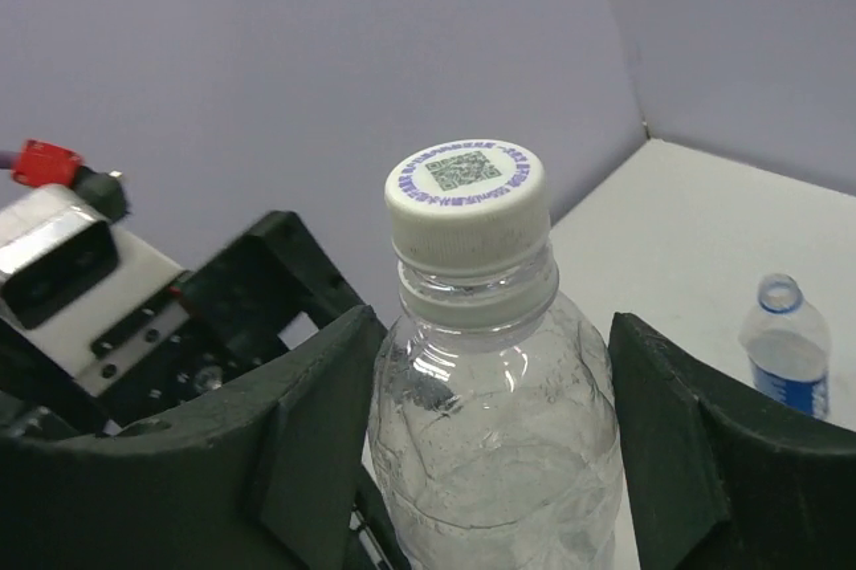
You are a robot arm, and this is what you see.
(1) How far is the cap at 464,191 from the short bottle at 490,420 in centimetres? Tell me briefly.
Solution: That's roughly 5.0 cm.
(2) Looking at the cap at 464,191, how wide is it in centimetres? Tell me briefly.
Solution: 2.9 cm wide.
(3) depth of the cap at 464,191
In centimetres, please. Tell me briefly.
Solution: Looks like 10.6 cm.
